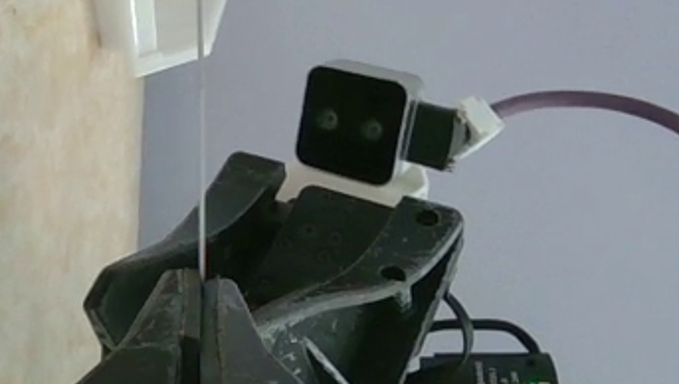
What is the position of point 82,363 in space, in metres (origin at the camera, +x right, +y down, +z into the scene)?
(-0.187, 0.125, 0.602)

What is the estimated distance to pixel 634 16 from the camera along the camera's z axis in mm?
800

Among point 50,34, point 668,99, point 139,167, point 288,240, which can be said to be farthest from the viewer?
point 668,99

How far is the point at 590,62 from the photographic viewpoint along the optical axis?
0.803 metres

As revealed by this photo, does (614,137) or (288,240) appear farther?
(614,137)

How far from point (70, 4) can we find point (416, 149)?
30.9 cm

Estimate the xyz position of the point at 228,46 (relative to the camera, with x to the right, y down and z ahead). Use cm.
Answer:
(-10.7, -13.8, 80.4)

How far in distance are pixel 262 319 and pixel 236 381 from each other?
112mm

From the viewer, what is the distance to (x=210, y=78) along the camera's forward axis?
806 millimetres

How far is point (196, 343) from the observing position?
10.8 cm

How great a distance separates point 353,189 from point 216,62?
50.4 cm

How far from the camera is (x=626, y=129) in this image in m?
0.806

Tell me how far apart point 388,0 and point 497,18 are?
0.098 m

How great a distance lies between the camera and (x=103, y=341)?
20.9 cm

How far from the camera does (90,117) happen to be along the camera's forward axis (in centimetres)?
59.4

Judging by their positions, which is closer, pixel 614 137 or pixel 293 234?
pixel 293 234

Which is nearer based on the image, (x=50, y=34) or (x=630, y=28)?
(x=50, y=34)

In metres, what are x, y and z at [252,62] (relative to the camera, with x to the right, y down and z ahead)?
(-0.084, -0.122, 0.805)

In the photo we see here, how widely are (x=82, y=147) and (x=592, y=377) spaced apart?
20.09 inches

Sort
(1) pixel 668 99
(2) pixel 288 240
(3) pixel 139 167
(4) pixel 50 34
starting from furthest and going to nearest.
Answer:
(1) pixel 668 99, (3) pixel 139 167, (4) pixel 50 34, (2) pixel 288 240

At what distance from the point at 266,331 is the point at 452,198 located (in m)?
0.619

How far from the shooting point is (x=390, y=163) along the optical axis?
329 mm

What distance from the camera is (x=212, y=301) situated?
0.410 ft
